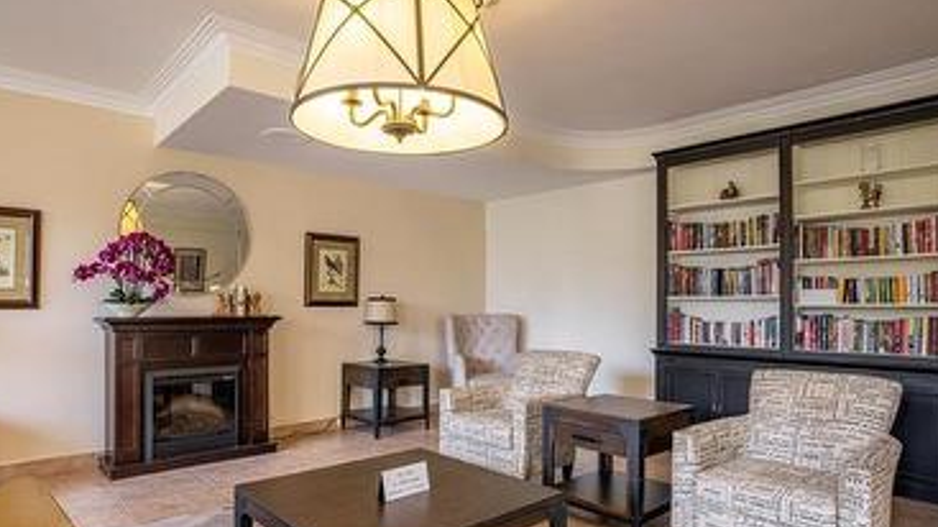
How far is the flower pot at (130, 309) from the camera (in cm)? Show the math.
Opposite edges: (101, 306), (153, 306)
Real size ≈ 33.5 cm
Size in the image = 153 − 101 = 52 px
Focal length ≈ 580 px
Depth = focal length × real size / size in the image = 580 × 33.5 / 52 = 373.7 cm
